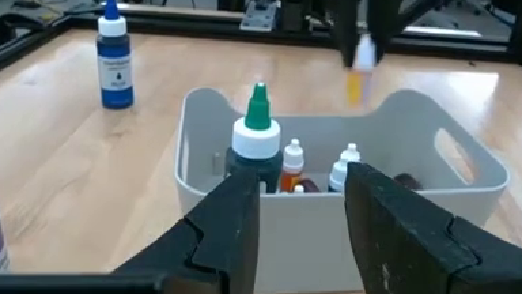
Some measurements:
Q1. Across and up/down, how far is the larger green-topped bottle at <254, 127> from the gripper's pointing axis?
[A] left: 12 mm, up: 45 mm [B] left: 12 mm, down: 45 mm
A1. [B]

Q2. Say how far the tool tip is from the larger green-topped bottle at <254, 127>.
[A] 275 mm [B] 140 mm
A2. [B]

